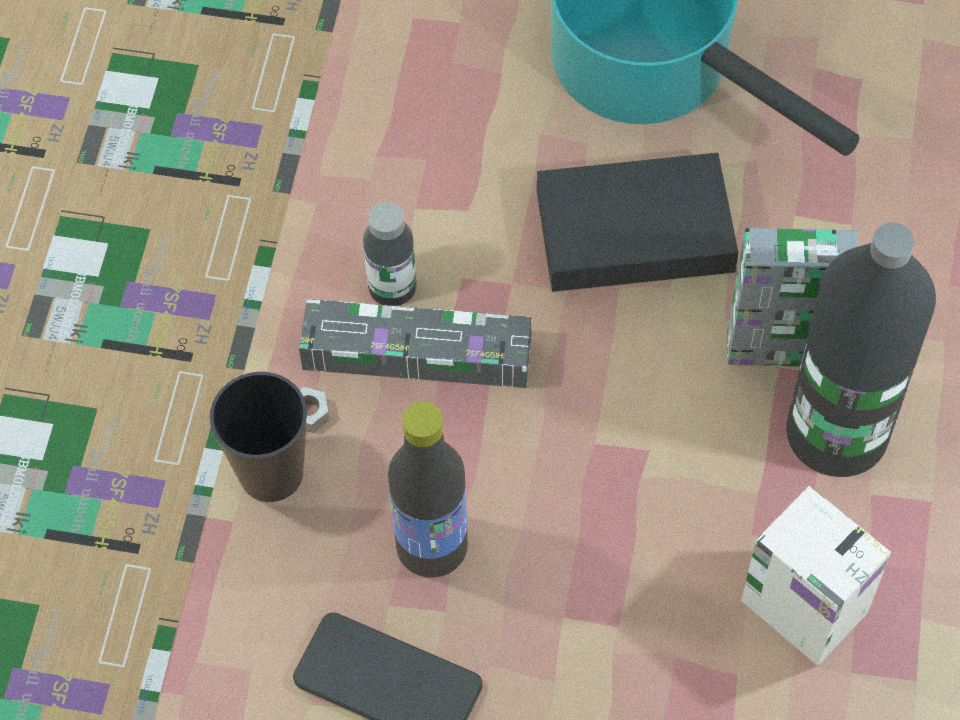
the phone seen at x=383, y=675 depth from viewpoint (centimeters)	176
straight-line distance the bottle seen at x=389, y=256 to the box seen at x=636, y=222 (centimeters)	23
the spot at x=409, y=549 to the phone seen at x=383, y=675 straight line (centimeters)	10
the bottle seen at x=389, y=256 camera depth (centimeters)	186
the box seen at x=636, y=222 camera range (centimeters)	193
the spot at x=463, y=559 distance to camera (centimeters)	182
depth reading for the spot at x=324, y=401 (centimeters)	187
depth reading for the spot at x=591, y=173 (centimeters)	196
